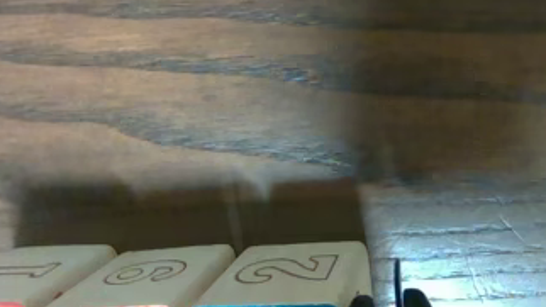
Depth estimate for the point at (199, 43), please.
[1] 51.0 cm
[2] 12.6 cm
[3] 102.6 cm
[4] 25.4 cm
2

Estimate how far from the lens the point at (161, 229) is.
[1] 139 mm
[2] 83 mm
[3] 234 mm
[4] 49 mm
1

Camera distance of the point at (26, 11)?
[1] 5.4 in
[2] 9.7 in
1

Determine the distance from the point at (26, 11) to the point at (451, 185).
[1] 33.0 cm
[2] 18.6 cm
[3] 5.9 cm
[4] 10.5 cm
4

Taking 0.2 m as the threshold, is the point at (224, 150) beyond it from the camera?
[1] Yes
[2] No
2

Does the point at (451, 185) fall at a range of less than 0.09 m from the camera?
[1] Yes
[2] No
2

